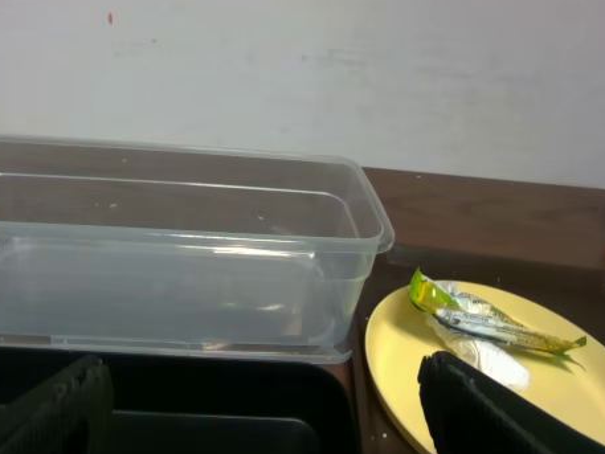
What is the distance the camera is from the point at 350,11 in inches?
20.46

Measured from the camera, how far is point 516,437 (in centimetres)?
6.5

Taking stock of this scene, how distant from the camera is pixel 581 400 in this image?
0.309m

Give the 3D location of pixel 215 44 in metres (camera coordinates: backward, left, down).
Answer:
(-0.525, 0.109, -0.227)

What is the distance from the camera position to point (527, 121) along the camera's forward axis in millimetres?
608

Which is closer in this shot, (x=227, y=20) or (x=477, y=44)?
(x=227, y=20)

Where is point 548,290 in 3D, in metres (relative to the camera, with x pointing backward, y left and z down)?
(-0.424, -0.230, 0.060)

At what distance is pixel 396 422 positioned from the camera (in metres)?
0.266

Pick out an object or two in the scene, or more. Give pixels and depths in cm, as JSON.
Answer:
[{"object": "black tray", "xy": [207, 396], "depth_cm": 25.4}, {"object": "tub", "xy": [129, 237], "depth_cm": 24.4}, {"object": "plate", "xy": [603, 381], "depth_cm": 31.6}, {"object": "wrapper", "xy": [493, 322], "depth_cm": 31.3}]

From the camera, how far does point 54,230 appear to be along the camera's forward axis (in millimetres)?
236

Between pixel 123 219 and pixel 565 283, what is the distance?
42.6cm

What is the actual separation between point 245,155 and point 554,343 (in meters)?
0.275

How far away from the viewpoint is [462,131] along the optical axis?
0.609m

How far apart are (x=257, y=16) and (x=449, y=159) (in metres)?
0.327

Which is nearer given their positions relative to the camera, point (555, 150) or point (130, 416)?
point (130, 416)

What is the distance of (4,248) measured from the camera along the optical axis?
24.3cm

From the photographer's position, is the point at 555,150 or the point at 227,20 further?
the point at 555,150

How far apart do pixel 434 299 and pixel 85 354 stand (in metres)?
0.233
